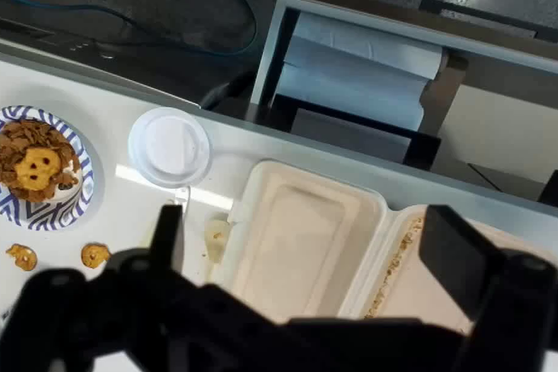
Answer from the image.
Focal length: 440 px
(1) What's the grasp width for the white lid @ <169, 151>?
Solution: 3.6 inches
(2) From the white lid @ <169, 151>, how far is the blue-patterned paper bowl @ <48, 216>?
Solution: 6.7 inches
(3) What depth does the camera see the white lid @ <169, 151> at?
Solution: 19.8 inches
